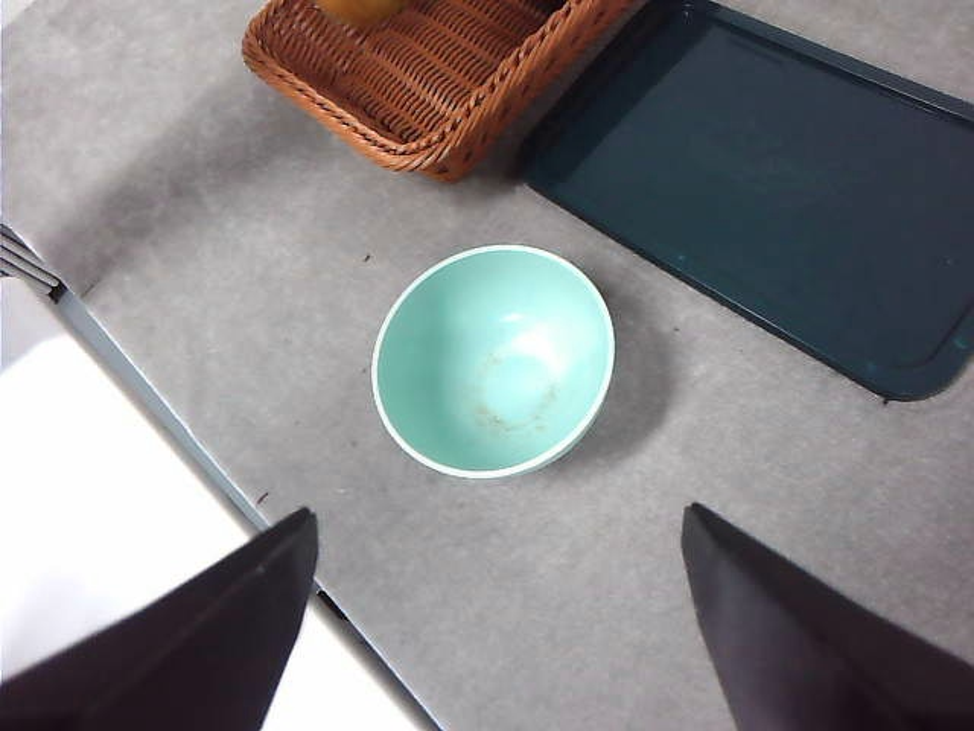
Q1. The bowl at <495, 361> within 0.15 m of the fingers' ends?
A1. No.

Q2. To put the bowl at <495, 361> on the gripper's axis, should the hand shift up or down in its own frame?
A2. Down.

